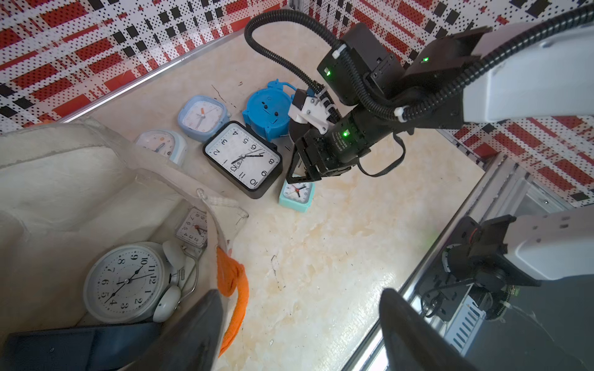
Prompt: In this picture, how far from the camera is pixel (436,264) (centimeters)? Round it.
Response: about 40 centimeters

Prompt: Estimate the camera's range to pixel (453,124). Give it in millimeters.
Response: about 189 millimeters

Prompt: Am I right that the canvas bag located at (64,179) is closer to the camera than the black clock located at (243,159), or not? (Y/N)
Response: Y

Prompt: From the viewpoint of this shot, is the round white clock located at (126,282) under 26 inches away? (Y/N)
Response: Y

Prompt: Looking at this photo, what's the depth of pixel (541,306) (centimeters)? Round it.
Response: about 39 centimeters

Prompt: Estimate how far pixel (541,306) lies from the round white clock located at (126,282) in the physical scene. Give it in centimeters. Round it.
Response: about 73 centimeters

